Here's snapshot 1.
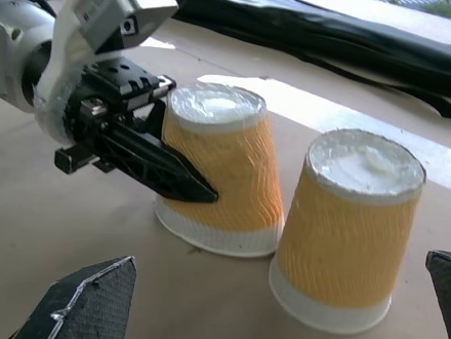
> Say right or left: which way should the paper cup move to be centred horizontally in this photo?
left
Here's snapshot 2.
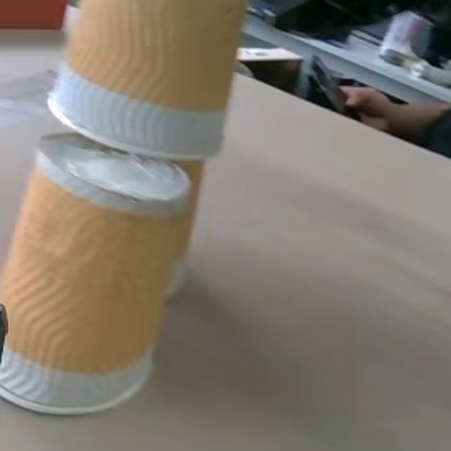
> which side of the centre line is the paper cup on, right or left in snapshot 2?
left
